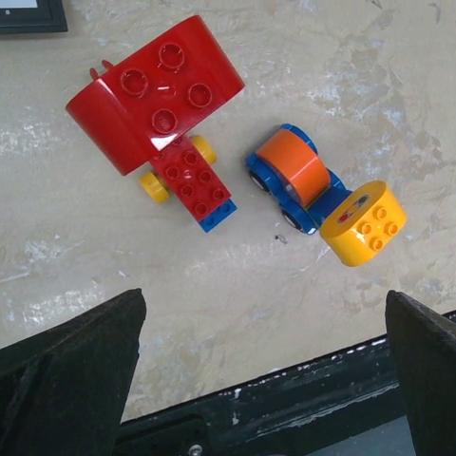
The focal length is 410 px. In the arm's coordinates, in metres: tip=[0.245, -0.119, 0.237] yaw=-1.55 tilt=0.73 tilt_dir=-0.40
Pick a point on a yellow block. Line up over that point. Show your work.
Yellow block: pixel (365, 222)
Going straight down, the gripper lands at: (186, 212)
Error right in the picture ≈ 0.108 m
Error up in the picture ≈ 0.005 m (as if seen from straight overhead; perspective puts the point's pixel below the landing spot)
Picture right, in the arm's axes = (cos(yaw), sin(yaw)) = (cos(-1.55), sin(-1.55)) = (0.021, -1.000)
Picture up, in the arm's axes = (-sin(yaw), cos(yaw)) = (1.000, 0.021)
Move = error right × picture right + error up × picture up = 0.108 × (0.021, -1.000) + 0.005 × (1.000, 0.021) = (0.007, -0.108) m
New position = tip + move = (0.245, -0.119) + (0.007, -0.108) = (0.252, -0.227) m
Length of the move = √(0.007² + (-0.108)²) = 0.108 m
Lined up before the move (within 0.02 m)? 0.108 ≥ 0.02, so no
